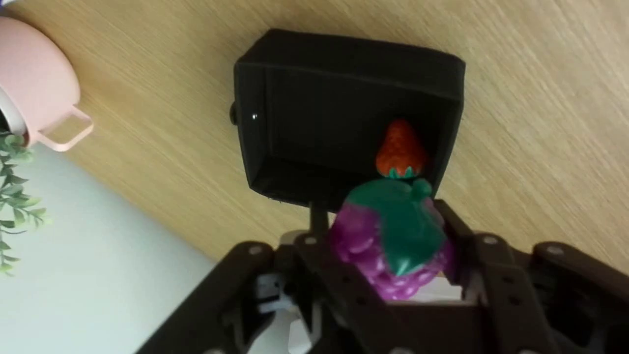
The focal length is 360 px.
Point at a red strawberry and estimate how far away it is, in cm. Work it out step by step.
Pixel: (400, 149)
Edges: (382, 142), (426, 161)
Span in pixels = sqrt((426 - 382)**2 + (161 - 142)**2) = 48 px
True span ~ 4.2 cm
Distance from the camera = focal length * true span / span in pixels = 360 * 4.2 / 48 = 31.5 cm
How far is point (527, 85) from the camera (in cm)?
28.2
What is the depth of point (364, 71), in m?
0.249
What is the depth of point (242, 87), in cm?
29.2
